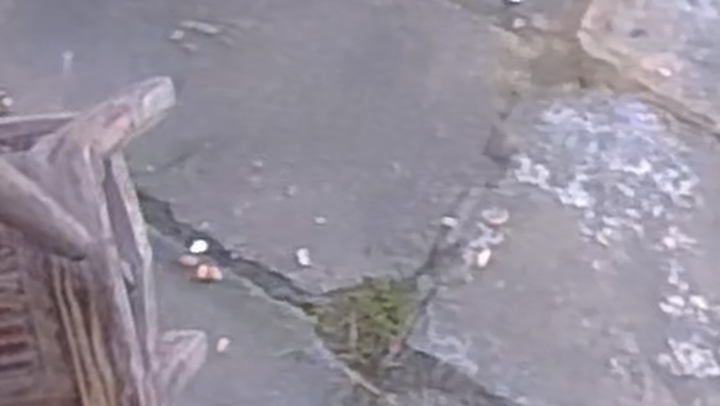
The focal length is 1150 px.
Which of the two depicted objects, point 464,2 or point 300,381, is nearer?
point 300,381

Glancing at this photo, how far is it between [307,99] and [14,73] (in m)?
0.417

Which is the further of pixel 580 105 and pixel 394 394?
pixel 580 105

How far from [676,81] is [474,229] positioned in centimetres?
41.5

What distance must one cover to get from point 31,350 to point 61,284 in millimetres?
76

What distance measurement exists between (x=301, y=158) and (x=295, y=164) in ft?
0.044

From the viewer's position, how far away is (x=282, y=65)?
166.7 centimetres

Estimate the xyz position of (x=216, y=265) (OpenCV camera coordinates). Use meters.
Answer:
(-0.191, 0.082, 1.529)

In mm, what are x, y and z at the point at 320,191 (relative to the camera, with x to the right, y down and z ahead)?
(-55, -17, 1598)

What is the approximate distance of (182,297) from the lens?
151.5 centimetres

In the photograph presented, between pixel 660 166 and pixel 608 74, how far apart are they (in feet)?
0.533

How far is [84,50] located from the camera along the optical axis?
1.628m

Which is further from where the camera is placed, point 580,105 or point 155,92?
point 580,105

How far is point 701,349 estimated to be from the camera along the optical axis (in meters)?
1.550

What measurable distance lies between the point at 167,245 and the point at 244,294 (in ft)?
0.399

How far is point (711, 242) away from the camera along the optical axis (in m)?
1.619

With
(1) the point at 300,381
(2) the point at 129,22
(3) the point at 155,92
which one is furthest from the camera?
(2) the point at 129,22

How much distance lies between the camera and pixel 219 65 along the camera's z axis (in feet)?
5.418

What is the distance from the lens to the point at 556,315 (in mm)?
1545

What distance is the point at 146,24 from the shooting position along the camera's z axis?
1.660 meters

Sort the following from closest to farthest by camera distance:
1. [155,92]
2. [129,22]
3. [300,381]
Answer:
[155,92]
[300,381]
[129,22]

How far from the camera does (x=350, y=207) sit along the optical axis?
1.590 metres

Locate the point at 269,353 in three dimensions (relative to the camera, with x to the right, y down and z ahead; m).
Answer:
(-0.117, 0.193, 1.493)
